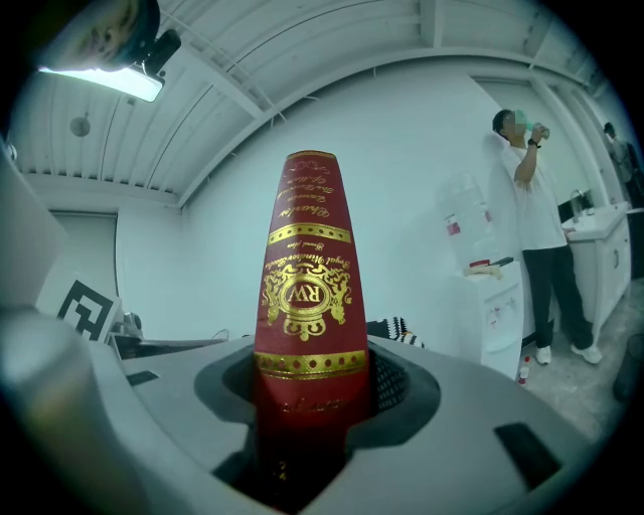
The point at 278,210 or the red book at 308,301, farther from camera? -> point at 278,210
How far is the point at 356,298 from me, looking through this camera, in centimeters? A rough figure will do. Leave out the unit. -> 9
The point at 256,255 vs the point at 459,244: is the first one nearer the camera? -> no
